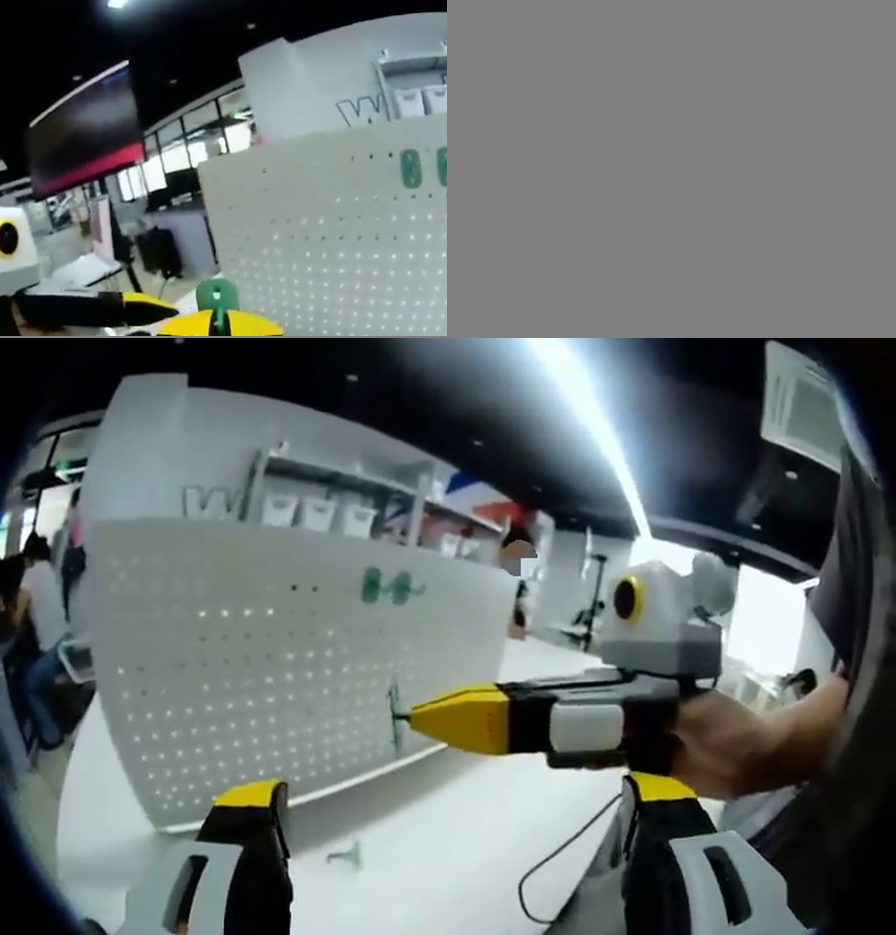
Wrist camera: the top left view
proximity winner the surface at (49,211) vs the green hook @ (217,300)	green hook @ (217,300)
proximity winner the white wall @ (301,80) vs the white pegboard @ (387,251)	white pegboard
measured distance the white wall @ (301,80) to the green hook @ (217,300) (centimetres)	288.9
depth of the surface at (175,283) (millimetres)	2335
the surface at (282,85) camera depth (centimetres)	268.3
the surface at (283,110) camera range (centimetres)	272.5
